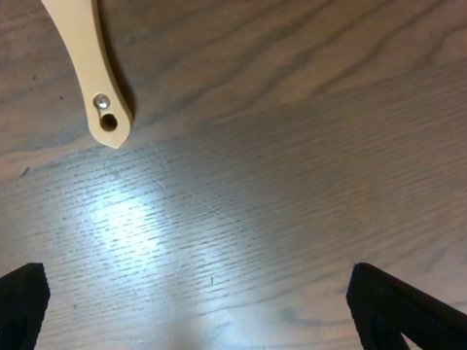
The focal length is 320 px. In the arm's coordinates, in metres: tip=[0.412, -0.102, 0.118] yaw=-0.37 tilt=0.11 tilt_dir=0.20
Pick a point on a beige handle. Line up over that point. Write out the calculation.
Beige handle: pixel (74, 14)
Spot straight below the gripper: (178, 156)
Error right in the picture ~ -0.053 m
Error up in the picture ~ 0.084 m
Picture right, in the arm's axes = (cos(yaw), sin(yaw)) = (cos(-0.37), sin(-0.37)) = (0.932, -0.362)
Picture up, in the arm's axes = (-sin(yaw), cos(yaw)) = (0.362, 0.932)
Move = error right * picture right + error up * picture up = -0.053 * (0.932, -0.362) + 0.084 * (0.362, 0.932) = (-0.019, 0.097) m
New position = tip + move = (0.412, -0.102) + (-0.019, 0.097) = (0.393, -0.005) m
Length of the move = sqrt((-0.019)**2 + 0.097**2) = 0.099 m
Lined up before the move (within 0.02 m)? 0.099 >= 0.02, so no
